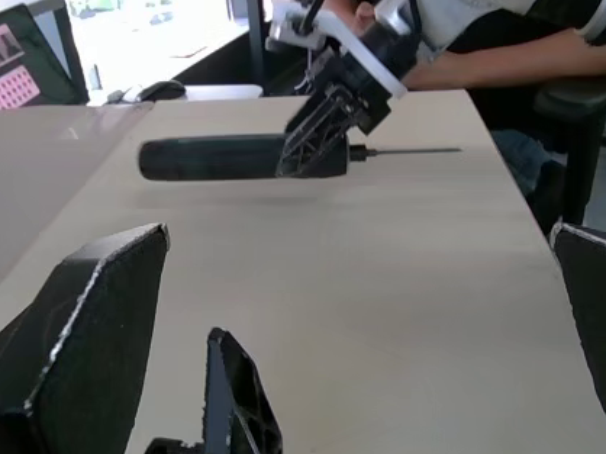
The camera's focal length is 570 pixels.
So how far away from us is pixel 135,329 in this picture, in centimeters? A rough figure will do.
I'd estimate 9 centimeters.
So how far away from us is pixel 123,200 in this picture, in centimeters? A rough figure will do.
I'd estimate 50 centimeters.
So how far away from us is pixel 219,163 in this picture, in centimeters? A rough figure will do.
I'd estimate 49 centimeters.
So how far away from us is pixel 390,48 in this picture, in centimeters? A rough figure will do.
I'd estimate 41 centimeters.
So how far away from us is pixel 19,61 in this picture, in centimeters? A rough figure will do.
I'd estimate 107 centimeters.
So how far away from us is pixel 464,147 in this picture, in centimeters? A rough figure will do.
I'd estimate 54 centimeters.
